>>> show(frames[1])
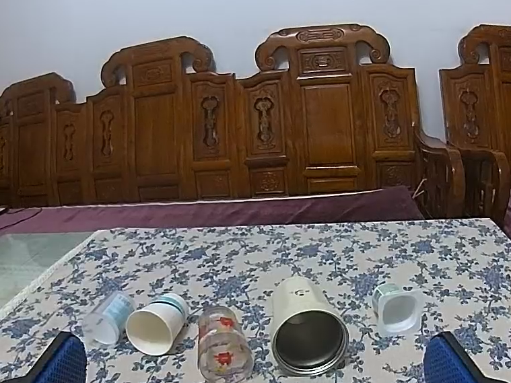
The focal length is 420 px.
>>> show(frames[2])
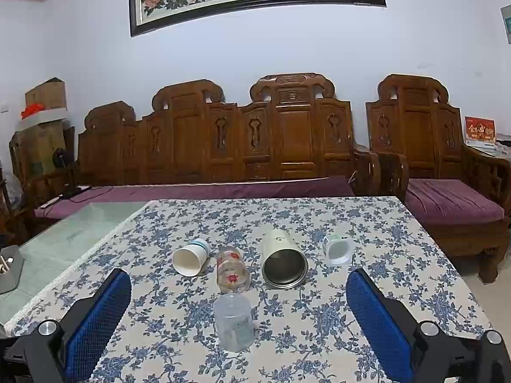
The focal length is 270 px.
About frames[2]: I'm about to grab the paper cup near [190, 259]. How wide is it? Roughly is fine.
~4 inches
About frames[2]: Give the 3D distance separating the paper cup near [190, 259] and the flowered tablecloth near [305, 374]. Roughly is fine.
~14 inches
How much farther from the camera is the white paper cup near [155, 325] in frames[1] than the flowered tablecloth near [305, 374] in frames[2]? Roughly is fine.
9 inches
